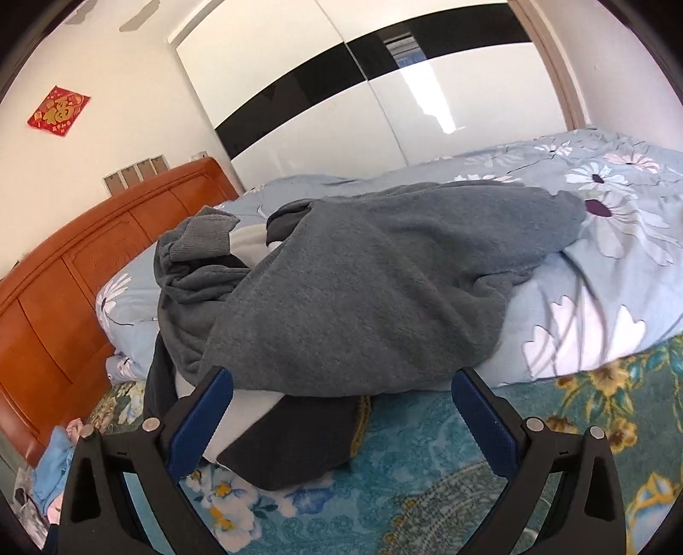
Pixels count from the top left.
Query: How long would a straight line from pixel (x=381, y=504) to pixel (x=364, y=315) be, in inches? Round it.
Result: ~6 inches
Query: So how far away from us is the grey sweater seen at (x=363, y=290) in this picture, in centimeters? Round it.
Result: ~21 centimeters
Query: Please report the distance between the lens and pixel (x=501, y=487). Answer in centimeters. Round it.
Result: ~12 centimeters
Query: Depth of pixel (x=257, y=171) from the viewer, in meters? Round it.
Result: ~1.53 meters
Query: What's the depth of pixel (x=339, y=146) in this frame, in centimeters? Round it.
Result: ~137 centimeters
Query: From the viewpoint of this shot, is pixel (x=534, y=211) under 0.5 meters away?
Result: yes
